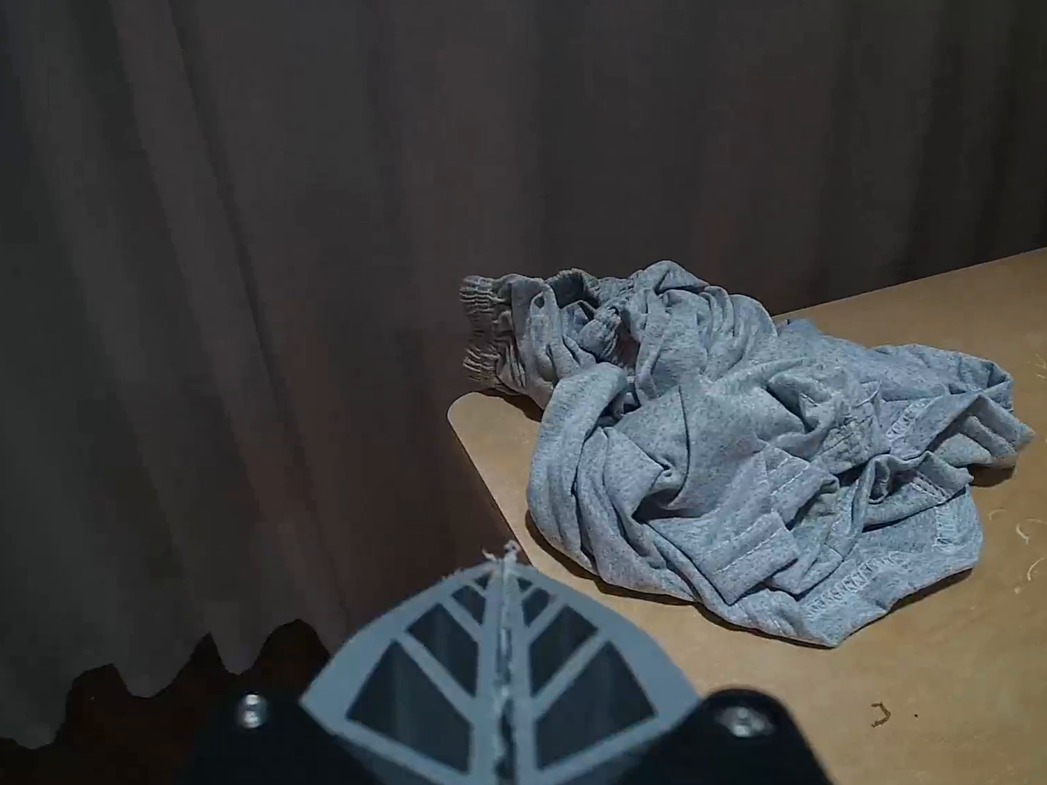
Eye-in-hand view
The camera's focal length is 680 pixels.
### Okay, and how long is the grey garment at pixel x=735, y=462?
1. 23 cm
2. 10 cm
1.

